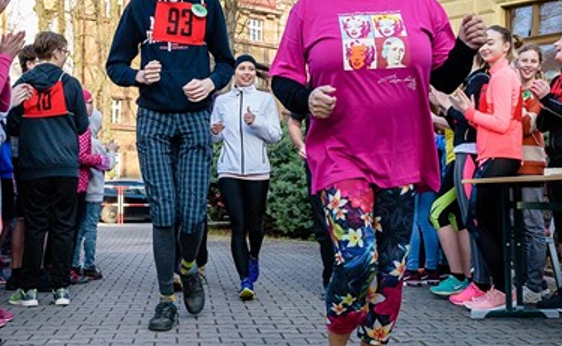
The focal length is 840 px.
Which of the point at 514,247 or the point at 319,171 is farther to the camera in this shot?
the point at 514,247

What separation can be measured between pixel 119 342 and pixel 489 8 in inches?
648

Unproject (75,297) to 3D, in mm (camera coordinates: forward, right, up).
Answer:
(7897, -1899, -1153)

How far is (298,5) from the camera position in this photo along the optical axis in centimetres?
388

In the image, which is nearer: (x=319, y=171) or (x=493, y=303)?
(x=319, y=171)

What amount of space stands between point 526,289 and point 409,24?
523cm

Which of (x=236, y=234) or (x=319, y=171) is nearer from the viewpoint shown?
(x=319, y=171)

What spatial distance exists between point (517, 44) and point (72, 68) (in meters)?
37.9

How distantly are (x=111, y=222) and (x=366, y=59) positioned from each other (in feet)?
79.6

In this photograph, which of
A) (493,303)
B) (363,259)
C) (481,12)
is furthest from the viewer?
(481,12)

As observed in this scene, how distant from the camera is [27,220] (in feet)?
23.9

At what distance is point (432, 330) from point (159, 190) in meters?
2.18

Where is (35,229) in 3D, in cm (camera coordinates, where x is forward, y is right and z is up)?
(726, -209, -48)

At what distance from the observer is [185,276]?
6383 millimetres

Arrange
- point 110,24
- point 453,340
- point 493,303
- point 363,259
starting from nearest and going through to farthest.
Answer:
point 363,259
point 453,340
point 493,303
point 110,24

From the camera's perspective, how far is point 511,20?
19685 millimetres

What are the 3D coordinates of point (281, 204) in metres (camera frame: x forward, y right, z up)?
(15.26, 0.00, -0.57)

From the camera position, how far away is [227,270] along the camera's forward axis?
10.5 metres

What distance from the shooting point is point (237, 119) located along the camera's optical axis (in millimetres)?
8439

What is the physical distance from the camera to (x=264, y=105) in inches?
335

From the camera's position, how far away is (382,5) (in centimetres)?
378

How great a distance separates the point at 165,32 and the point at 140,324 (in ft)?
7.04

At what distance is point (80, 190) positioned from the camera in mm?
9162
